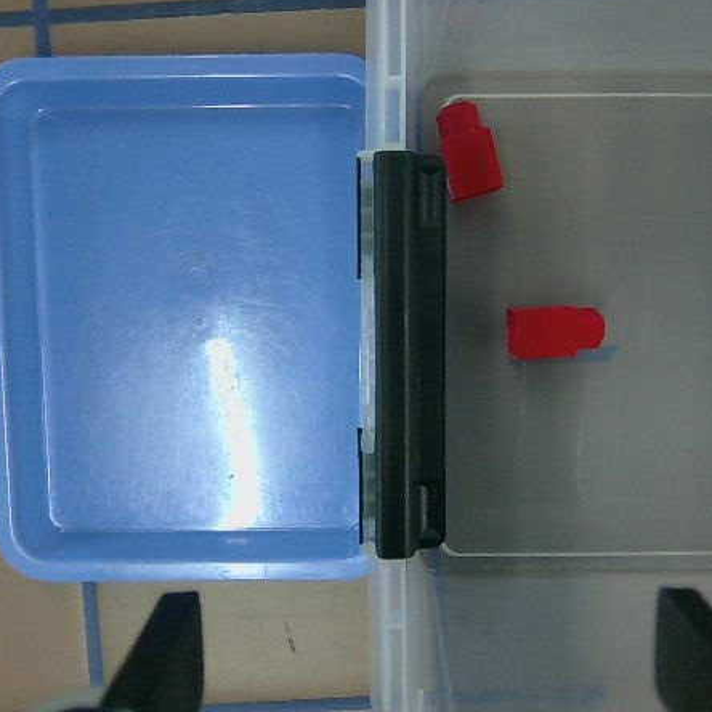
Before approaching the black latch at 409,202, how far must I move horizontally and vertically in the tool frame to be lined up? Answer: The gripper should go 0.2 cm to the right and 9.5 cm up.
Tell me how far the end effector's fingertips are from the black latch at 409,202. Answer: 19.4 cm away.
